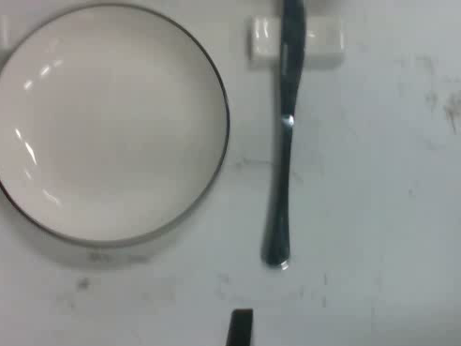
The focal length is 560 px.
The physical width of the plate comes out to 0.183 m.
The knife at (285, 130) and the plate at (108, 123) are 0.138 m apart.
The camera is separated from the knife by 0.447 m.
